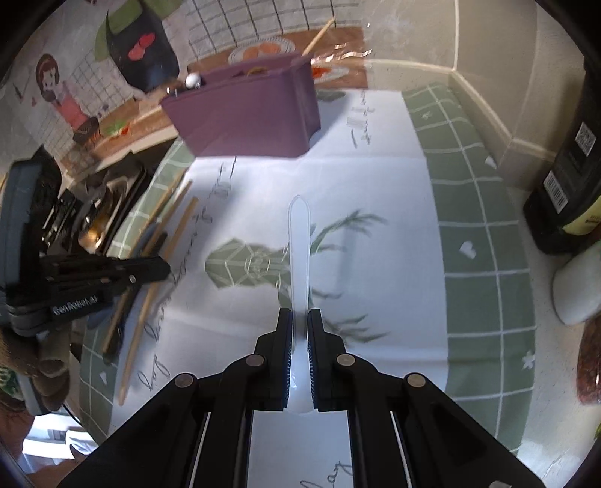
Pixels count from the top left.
How much distance separates the camera from the spot at pixel column 117, row 352? -> about 7.1 inches
the depth at the spot at pixel column 160, row 324? -> about 7.2 inches
Which is the more distant of the spot at pixel column 133, row 241 and the spot at pixel column 489, row 228? -> the spot at pixel column 133, row 241
Report the depth value at the spot at pixel column 141, row 101. -> about 13.6 inches
What is the direct line distance between the spot at pixel column 141, row 101 and the spot at pixel column 117, row 352? -> about 20.2 inches
How far off is the spot at pixel column 225, row 122 from whoever took this picture? -> about 8.5 inches
Estimate depth: the spot at pixel column 237, row 248. -> about 8.1 inches
